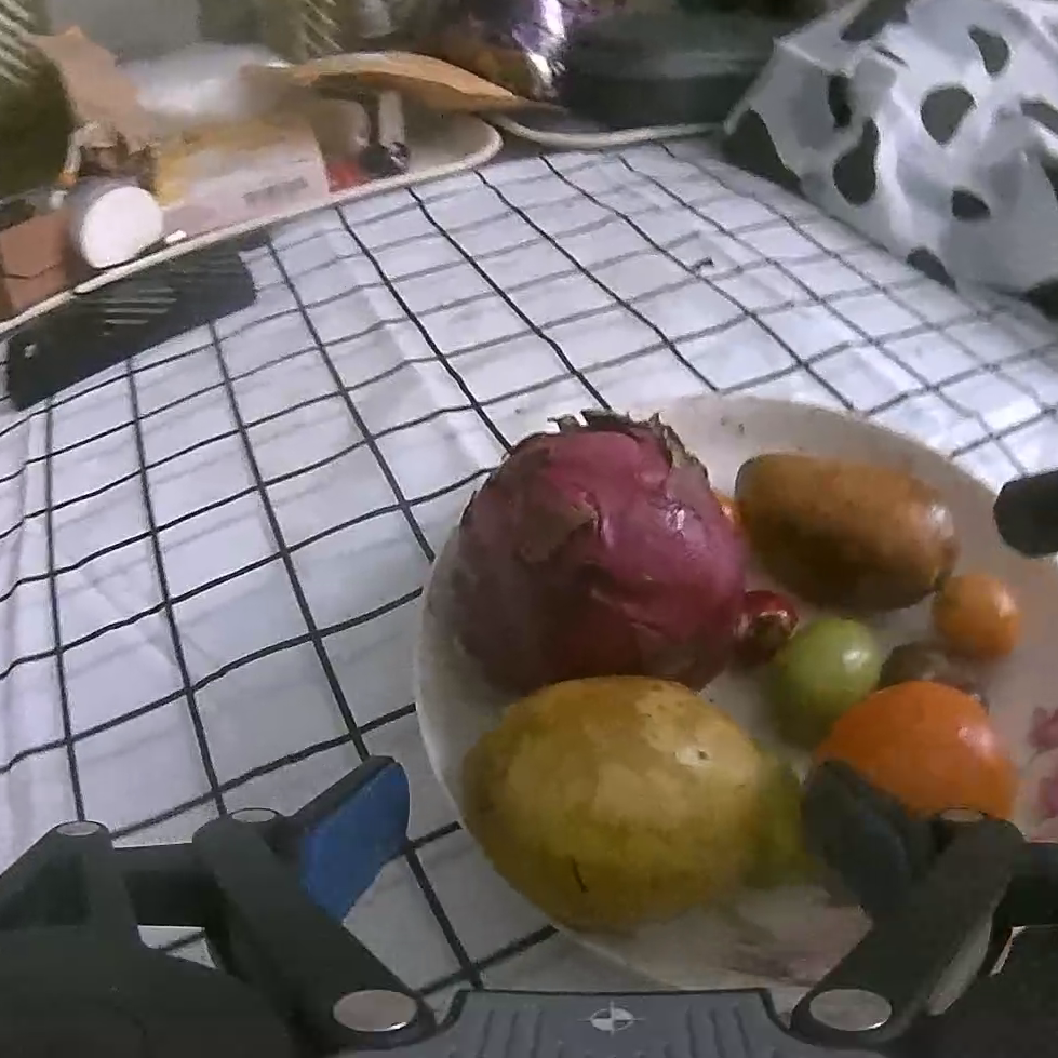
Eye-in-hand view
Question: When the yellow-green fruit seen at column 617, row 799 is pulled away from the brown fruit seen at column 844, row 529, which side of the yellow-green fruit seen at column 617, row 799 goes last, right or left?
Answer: right

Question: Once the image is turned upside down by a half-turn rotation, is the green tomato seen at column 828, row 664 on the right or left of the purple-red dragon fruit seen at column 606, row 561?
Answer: left

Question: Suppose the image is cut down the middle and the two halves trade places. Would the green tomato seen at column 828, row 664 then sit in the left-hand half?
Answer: yes

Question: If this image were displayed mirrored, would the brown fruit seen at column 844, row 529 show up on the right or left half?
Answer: left

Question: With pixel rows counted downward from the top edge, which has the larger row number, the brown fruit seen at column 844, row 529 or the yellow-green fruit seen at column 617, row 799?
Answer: the yellow-green fruit

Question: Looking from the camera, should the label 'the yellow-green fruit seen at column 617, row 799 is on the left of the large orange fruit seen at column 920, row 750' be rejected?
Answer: no

